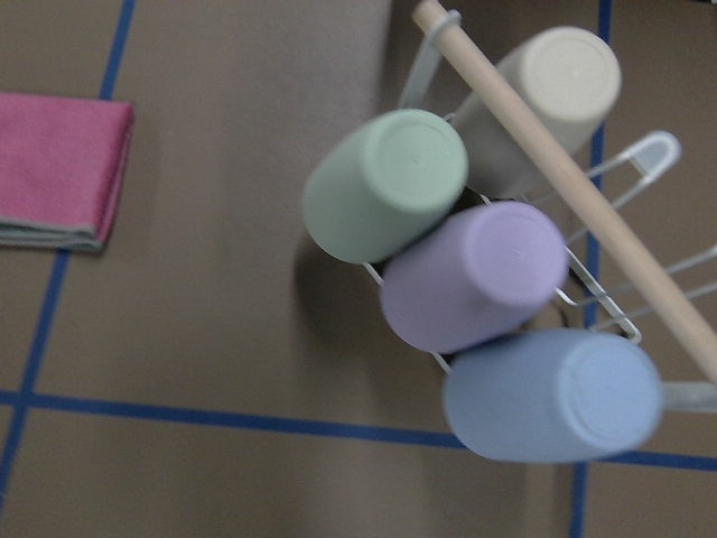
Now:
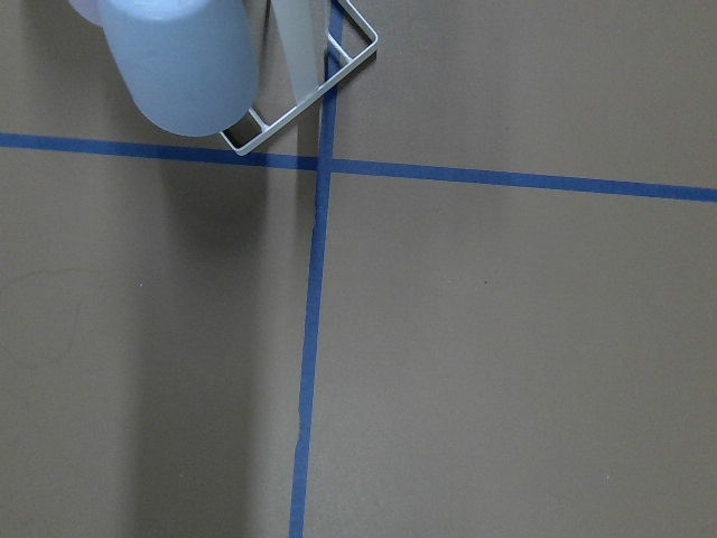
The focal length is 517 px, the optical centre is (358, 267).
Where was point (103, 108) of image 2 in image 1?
[363, 391]
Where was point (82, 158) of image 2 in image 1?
[341, 444]
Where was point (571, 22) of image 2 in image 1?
out of view
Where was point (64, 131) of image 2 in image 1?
[324, 415]
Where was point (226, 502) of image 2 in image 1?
out of view
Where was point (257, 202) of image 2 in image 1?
[515, 493]
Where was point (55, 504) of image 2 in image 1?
out of view
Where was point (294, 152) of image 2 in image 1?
hidden
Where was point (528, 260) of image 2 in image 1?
out of view
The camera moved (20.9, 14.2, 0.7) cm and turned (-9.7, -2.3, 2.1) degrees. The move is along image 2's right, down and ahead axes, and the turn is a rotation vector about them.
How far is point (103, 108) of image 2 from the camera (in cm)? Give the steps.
Same point in image 1: (363, 391)
Lens distortion: small
Without the rotation = (363, 391) rotated by (9.7, 2.3, -2.1) degrees = (386, 301)
Disparity in x = 386 - 103 = 283 px
Pixels from centre = 386 - 358 = 28 px
Depth = (focal length * move right - pixels from centre * move ahead) / disparity = (517 * 20.9 - 28 * 0.7) / 283 = (10805.3 - 19.6) / 283 = 10785.7 / 283 = 38.1 cm
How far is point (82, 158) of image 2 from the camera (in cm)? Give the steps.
Same point in image 1: (341, 444)
Lens distortion: small
Without the rotation = (341, 444) rotated by (9.7, 2.3, -2.1) degrees = (367, 351)
Disparity in x = 367 - 82 = 285 px
Pixels from centre = 367 - 358 = 9 px
Depth = (focal length * move right - pixels from centre * move ahead) / disparity = (517 * 20.9 - 9 * 0.7) / 285 = (10805.3 - 6.3) / 285 = 10799 / 285 = 37.9 cm
